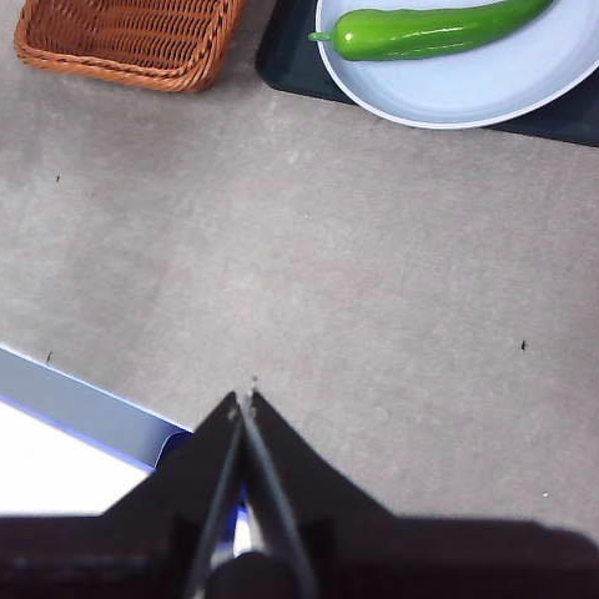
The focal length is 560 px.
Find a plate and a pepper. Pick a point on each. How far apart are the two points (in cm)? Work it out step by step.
Plate: pixel (483, 87), depth: about 37.0 cm
Pepper: pixel (421, 30), depth: about 36.3 cm
Difference in the image plane: about 5.5 cm
Depth difference = 37.0 - 36.3 = 0.7 cm
Total distance = sqrt(difference in the image plane^2 + depth difference^2) = sqrt(5.5^2 + 0.7^2) = 5.5 cm
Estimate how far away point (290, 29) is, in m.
0.44
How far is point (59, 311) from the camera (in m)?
0.46
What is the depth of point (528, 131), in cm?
36.0
